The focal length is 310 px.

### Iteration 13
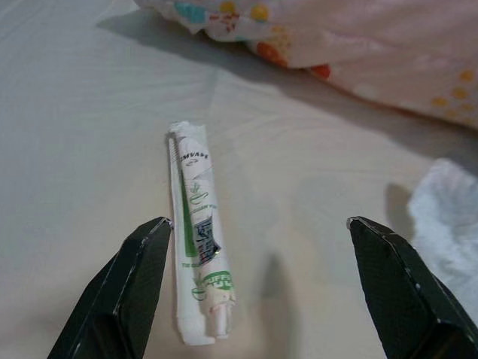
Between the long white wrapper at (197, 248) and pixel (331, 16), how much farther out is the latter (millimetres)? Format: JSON {"answer_mm": 28}

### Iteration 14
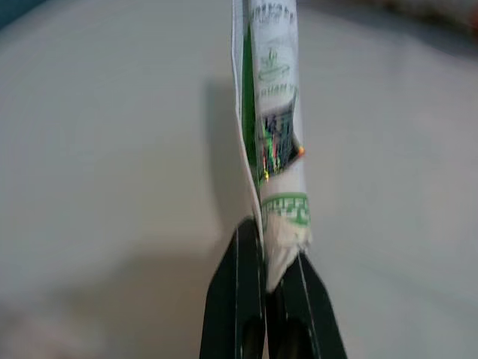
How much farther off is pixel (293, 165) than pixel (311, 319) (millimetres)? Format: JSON {"answer_mm": 26}
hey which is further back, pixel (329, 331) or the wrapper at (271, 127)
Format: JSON {"answer": "wrapper at (271, 127)"}
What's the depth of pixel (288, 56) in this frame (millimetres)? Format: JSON {"answer_mm": 111}

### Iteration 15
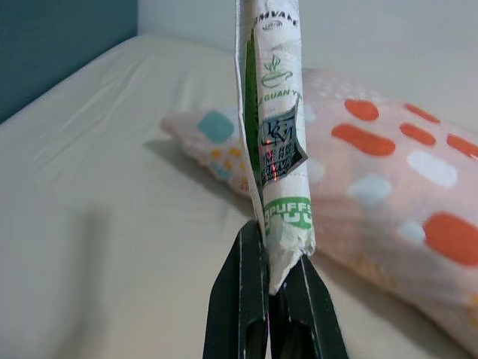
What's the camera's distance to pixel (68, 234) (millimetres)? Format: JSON {"answer_mm": 375}
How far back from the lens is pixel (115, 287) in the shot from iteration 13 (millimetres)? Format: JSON {"answer_mm": 74}

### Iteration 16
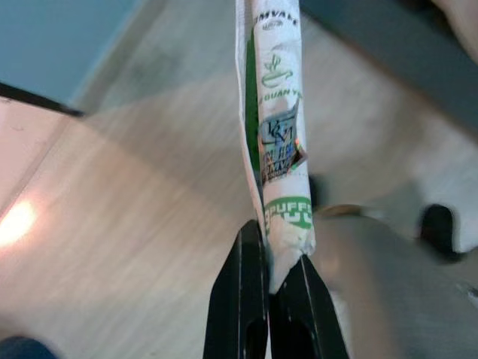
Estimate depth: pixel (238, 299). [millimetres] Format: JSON {"answer_mm": 70}
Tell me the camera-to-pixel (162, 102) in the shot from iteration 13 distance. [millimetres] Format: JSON {"answer_mm": 284}
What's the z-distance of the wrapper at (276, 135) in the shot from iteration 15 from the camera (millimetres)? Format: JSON {"answer_mm": 101}
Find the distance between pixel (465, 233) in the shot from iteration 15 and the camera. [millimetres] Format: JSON {"answer_mm": 303}
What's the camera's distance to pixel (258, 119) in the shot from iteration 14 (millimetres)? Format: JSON {"answer_mm": 103}
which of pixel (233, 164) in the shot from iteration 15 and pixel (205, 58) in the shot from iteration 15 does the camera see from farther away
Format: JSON {"answer": "pixel (205, 58) in the shot from iteration 15"}
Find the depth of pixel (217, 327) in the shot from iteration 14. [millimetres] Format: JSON {"answer_mm": 64}
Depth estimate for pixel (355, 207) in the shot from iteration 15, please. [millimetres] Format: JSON {"answer_mm": 340}
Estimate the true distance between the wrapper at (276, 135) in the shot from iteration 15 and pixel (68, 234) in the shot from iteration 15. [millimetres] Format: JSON {"answer_mm": 360}
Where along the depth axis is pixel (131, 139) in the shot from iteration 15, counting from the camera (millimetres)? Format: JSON {"answer_mm": 527}
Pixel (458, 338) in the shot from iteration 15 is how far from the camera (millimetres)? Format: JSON {"answer_mm": 325}
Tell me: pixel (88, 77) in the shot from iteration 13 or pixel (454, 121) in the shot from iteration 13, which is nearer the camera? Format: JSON {"answer": "pixel (454, 121) in the shot from iteration 13"}
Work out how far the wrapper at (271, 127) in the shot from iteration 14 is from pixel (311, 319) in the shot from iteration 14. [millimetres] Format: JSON {"answer_mm": 58}
